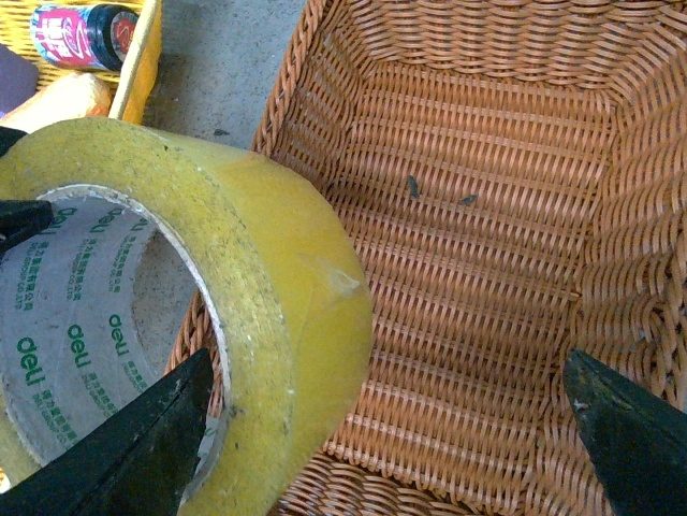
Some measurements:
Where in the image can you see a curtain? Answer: not visible
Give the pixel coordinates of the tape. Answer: (269,280)
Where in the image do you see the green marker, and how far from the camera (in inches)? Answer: green marker not found
